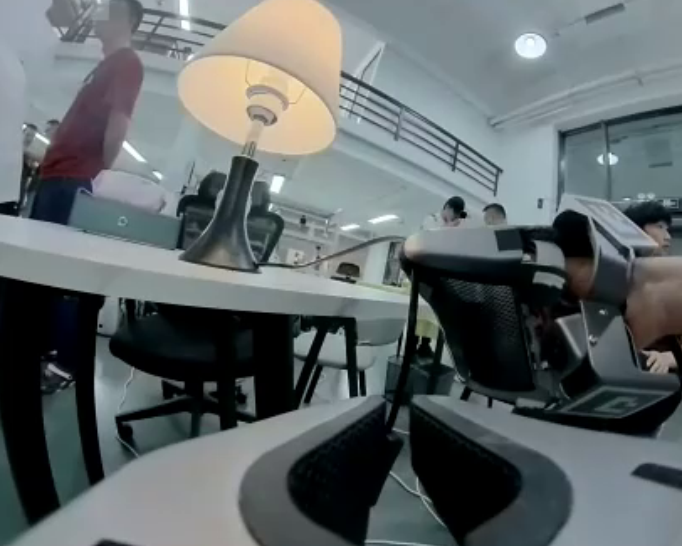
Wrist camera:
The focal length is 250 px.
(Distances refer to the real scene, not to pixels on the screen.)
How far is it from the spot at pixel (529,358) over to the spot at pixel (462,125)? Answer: ~549.3 cm
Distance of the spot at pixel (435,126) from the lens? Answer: ~391.5 cm
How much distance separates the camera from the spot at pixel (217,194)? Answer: ~121.4 cm
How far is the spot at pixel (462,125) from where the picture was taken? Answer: ~419.5 cm
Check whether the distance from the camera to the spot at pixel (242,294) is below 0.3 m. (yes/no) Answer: Yes
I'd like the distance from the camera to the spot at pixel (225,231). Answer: ~28.8 cm
